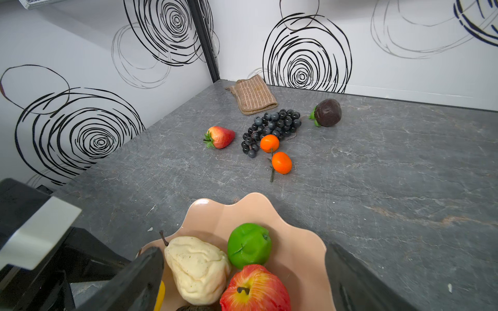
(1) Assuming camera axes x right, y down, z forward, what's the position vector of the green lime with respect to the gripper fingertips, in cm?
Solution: (0.9, 5.0, 11.9)
